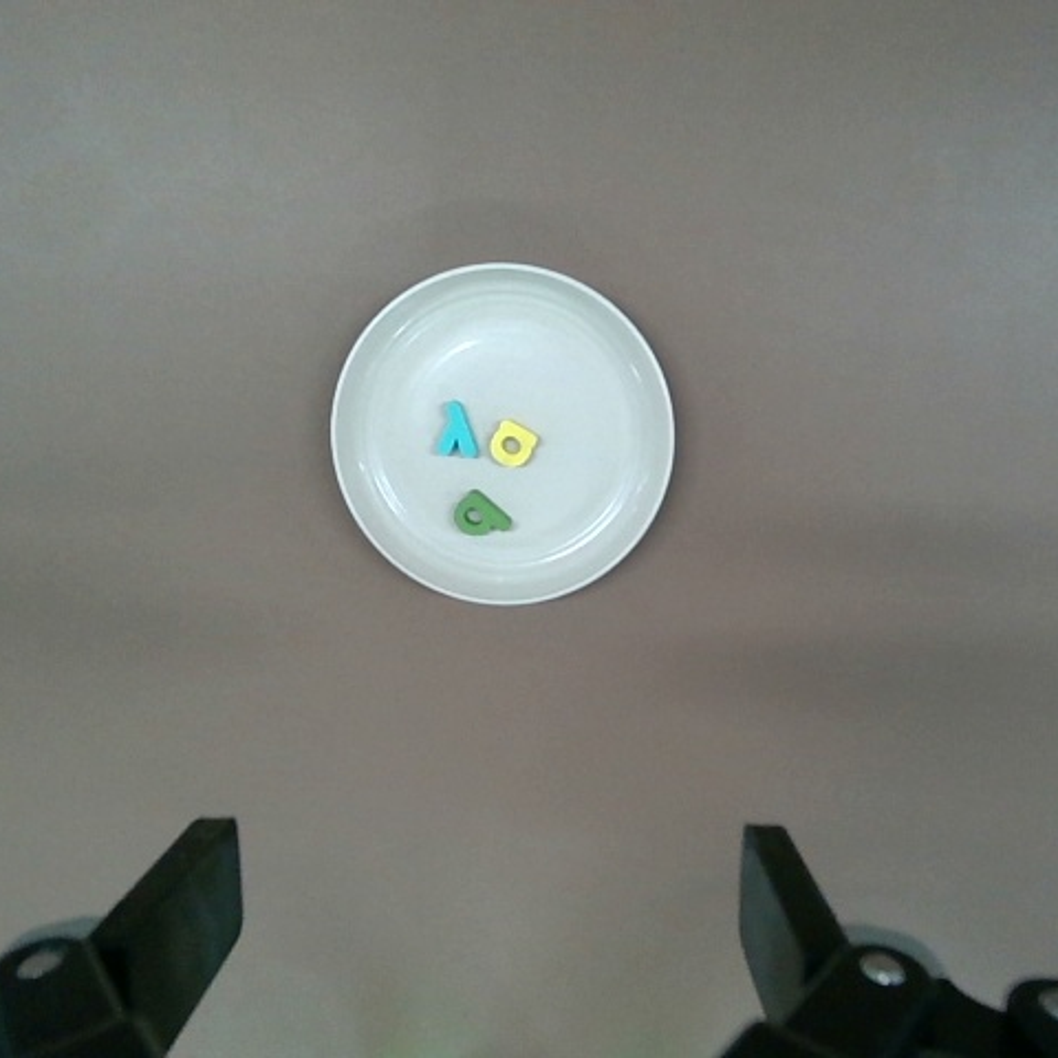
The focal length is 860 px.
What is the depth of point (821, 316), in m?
0.497
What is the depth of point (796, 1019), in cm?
9.5
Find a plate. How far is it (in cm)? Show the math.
Pixel: (516, 342)
Opposite edges: (331, 433), (673, 433)
Size in pixels = 673 − 331 = 342 px
Physical size ≈ 19.8 cm
Distance = focal length × physical size ÷ size in pixels = 860 × 19.8 ÷ 342 = 49.8 cm
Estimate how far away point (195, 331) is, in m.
0.507
